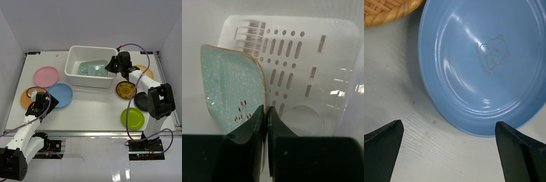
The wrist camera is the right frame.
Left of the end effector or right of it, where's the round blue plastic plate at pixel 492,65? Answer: Right.
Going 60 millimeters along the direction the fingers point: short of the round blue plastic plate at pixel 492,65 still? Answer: Yes.
